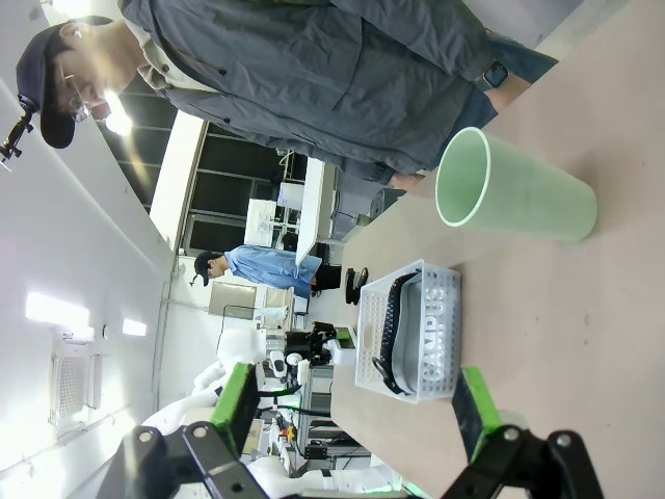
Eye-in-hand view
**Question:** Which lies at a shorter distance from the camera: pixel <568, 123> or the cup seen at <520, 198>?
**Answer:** the cup seen at <520, 198>

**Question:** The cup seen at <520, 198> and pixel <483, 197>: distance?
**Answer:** 1.5 inches

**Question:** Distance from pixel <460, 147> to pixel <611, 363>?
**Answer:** 10.2 inches

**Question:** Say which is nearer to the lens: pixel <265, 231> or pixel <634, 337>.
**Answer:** pixel <634, 337>

